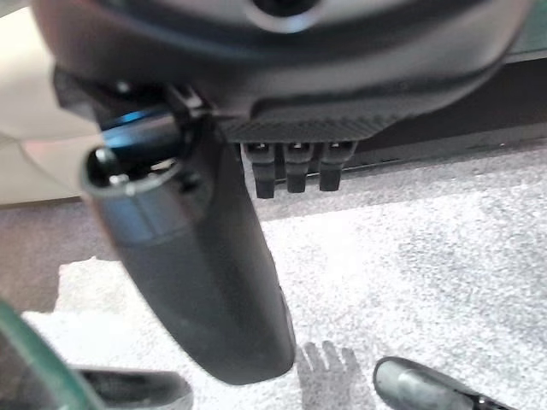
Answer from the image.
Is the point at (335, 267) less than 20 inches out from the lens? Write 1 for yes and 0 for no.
1
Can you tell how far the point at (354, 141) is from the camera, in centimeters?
12.0 centimeters
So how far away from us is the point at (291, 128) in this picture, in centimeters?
7.7 centimeters
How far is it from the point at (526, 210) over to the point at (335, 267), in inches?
12.8 inches
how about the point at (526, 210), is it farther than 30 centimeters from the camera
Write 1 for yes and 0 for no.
1
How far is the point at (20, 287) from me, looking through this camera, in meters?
0.535 meters
